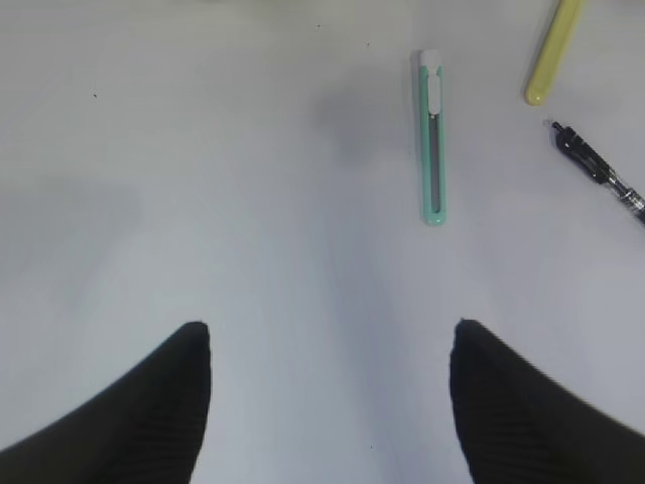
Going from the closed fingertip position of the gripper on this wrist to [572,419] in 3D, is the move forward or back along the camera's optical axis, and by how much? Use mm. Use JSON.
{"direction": "back", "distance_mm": 44}

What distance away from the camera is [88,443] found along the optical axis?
7.1 centimetres

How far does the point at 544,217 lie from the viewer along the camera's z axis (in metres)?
0.370

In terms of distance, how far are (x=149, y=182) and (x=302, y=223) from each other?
11.0 cm

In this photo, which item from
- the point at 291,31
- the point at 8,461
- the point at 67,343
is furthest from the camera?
the point at 291,31

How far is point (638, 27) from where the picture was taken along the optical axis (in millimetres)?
389

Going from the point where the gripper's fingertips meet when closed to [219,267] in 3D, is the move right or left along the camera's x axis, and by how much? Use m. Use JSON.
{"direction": "left", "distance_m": 0.075}

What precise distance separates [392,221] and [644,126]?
0.689 feet

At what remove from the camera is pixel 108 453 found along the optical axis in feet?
0.225

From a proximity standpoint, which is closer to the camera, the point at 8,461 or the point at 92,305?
the point at 8,461

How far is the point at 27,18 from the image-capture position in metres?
0.345

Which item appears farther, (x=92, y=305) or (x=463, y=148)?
(x=463, y=148)

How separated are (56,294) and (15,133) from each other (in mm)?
113

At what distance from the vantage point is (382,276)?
355mm

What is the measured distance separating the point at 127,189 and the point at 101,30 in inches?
4.44

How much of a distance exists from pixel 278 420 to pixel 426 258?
6.05 inches

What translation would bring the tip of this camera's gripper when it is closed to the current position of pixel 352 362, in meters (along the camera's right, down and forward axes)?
(0.018, 0.064, 0.229)

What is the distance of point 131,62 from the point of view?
34.9 cm

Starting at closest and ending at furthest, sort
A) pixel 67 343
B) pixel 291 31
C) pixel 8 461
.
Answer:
pixel 8 461, pixel 67 343, pixel 291 31

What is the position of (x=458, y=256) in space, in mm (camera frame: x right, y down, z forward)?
(98, 22, 361)

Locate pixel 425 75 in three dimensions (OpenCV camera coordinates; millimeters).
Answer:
(74, -109, 358)

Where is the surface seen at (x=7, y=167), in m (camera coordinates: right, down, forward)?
(-0.212, -0.039, 0.337)

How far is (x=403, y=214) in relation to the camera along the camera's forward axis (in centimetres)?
36.0

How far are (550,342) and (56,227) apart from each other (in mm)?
356

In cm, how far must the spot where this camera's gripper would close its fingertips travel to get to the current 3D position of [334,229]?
23.5

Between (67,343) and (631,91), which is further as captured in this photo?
(631,91)

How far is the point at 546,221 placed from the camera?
37.0 centimetres
